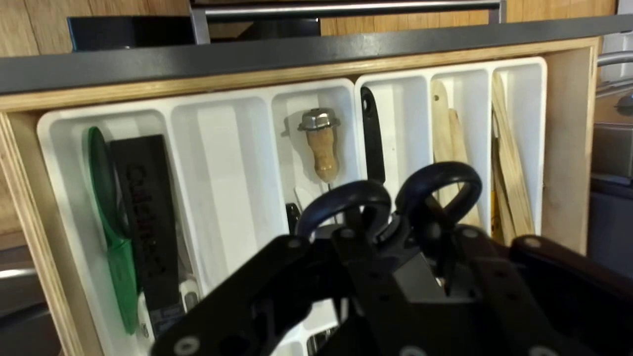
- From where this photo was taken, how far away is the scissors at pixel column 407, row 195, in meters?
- 0.163 m.
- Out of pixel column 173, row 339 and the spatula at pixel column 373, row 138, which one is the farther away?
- The spatula at pixel column 373, row 138.
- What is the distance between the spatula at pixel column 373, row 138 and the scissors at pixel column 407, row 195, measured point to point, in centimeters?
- 27.5 cm.
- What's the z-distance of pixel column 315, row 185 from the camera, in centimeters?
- 42.8 cm.
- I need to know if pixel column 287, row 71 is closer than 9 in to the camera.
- Nope.
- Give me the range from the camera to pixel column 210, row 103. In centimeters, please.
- 36.2 cm.
